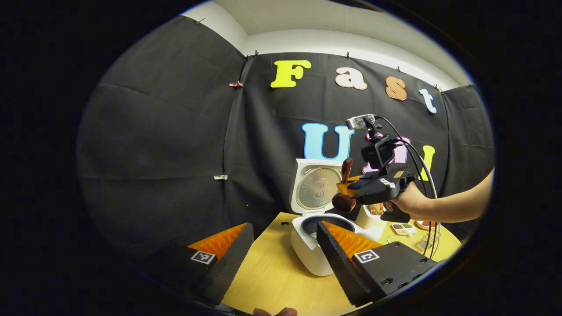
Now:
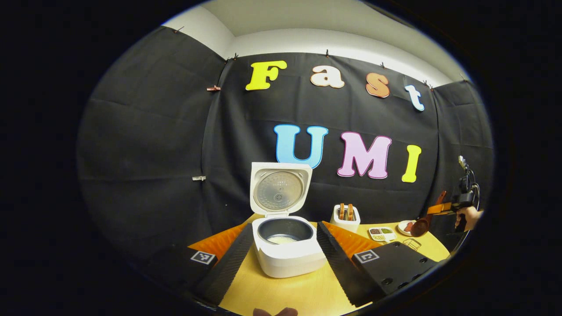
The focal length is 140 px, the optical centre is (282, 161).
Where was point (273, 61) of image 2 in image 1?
[297, 60]
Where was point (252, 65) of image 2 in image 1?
[275, 63]
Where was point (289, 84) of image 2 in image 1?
[314, 84]
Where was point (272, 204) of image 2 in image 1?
[311, 202]
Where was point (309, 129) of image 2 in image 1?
[336, 128]
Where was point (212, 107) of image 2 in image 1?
[235, 103]
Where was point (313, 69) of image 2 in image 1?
[337, 70]
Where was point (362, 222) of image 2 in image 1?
[384, 218]
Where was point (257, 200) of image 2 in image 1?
[298, 198]
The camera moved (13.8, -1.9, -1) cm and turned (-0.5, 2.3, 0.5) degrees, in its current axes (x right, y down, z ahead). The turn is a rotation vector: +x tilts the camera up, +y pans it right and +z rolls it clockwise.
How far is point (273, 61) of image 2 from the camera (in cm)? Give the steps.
Match in image 1: (297, 60)
Lens distortion: too large to triangulate
Estimated depth ≈ 81.1 cm
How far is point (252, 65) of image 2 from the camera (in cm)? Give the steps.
Match in image 1: (275, 63)
Lens distortion: too large to triangulate
Estimated depth ≈ 84.4 cm
